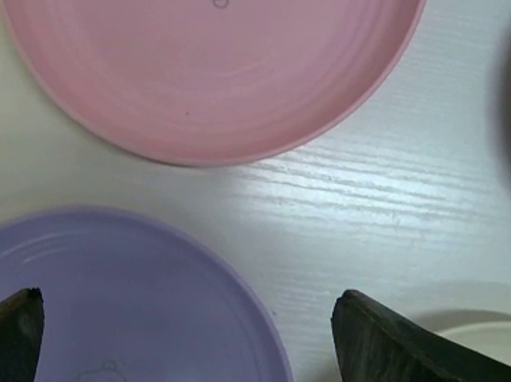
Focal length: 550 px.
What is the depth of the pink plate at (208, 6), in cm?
24.7
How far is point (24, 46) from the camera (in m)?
0.252
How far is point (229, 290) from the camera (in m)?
0.264
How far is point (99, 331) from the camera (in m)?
0.276
